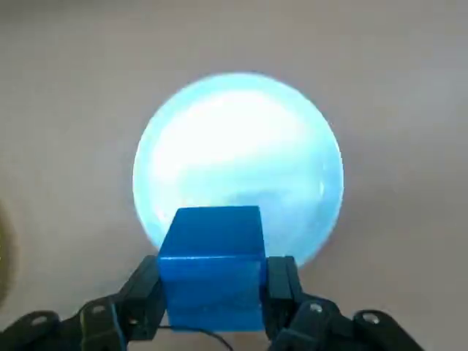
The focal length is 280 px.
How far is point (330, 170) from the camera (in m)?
0.264
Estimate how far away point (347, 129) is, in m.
0.271
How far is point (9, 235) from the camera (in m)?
0.262
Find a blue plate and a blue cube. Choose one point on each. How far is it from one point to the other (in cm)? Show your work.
Blue plate: pixel (238, 139), depth ~ 26.4 cm
Blue cube: pixel (212, 261), depth ~ 12.0 cm
Difference in the image plane ~ 7.3 cm
Depth difference = 26.4 - 12.0 = 14.4 cm
Straight-line distance = sqrt(difference in the image plane**2 + depth difference**2) = sqrt(7.3**2 + 14.4**2) = 16.1 cm
